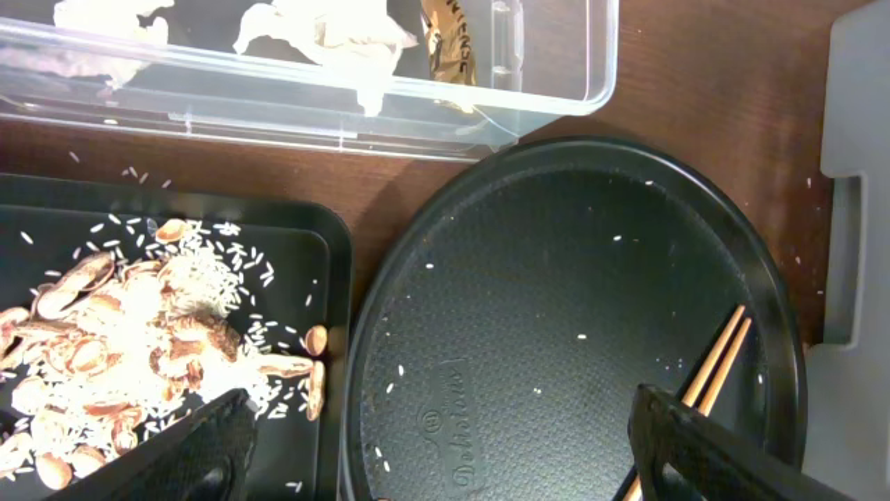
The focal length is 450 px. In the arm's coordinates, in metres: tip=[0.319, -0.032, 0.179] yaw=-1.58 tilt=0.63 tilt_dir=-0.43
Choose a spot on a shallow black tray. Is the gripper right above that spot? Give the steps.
Shallow black tray: at (511, 276)
Spot straight below the gripper: (356, 340)
Error right in the image ~ 0.106 m
Error up in the image ~ 0.041 m
Image right, in the arm's axes = (cos(yaw), sin(yaw)) = (cos(-1.58), sin(-1.58)) = (-0.009, -1.000)
Image up, in the arm's axes = (-sin(yaw), cos(yaw)) = (1.000, -0.009)
Move = error right * image right + error up * image up = 0.106 * (-0.009, -1.000) + 0.041 * (1.000, -0.009) = (0.040, -0.106) m
Target = tip + move = (0.319, -0.032) + (0.040, -0.106) = (0.359, -0.138) m
Distance to move = sqrt(0.040**2 + (-0.106)**2) = 0.113 m
Lined up (within 0.02 m)? 0.113 >= 0.02, so no
